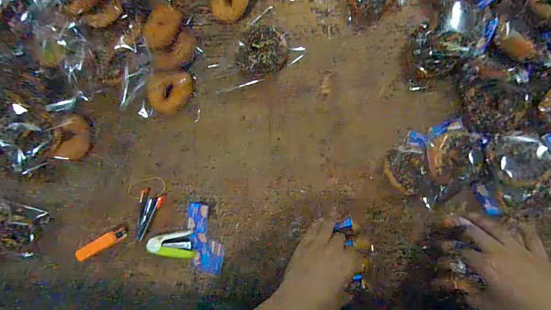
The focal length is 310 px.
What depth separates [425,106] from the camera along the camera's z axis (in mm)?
530

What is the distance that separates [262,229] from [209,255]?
0.375ft

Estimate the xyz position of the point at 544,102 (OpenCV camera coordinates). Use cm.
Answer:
(41.4, -8.1, 47.9)

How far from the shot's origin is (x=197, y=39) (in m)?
0.57

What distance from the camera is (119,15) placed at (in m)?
0.56

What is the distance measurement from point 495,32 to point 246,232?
52.2 cm

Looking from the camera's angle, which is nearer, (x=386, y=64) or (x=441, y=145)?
(x=441, y=145)

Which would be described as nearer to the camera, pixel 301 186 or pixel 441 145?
pixel 441 145

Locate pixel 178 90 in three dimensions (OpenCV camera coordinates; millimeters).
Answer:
(-183, -122, 578)

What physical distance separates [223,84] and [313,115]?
0.592 ft

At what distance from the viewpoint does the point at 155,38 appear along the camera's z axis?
571 mm

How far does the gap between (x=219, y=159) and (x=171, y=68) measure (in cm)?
19.2

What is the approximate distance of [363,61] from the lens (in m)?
0.55

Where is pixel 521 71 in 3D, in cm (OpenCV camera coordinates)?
(38.3, -13.0, 48.2)

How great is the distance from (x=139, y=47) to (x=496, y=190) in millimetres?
666

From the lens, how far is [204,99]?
1.921ft

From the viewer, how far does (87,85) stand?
56.9 centimetres

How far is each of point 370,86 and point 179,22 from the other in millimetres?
369

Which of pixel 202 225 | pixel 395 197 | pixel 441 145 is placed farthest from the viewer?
pixel 202 225

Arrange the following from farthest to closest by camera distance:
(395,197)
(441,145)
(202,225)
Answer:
(202,225) → (395,197) → (441,145)

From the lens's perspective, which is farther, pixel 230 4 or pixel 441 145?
pixel 230 4

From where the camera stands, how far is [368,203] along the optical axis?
0.54 metres

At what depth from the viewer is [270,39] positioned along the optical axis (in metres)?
0.56
